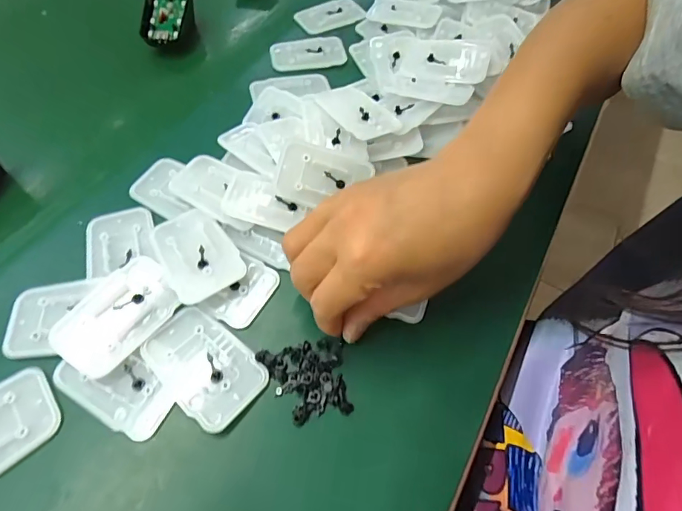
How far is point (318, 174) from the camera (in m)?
0.300
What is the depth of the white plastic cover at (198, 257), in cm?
27.8
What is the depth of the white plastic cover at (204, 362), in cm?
24.4
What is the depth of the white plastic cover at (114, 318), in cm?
25.4
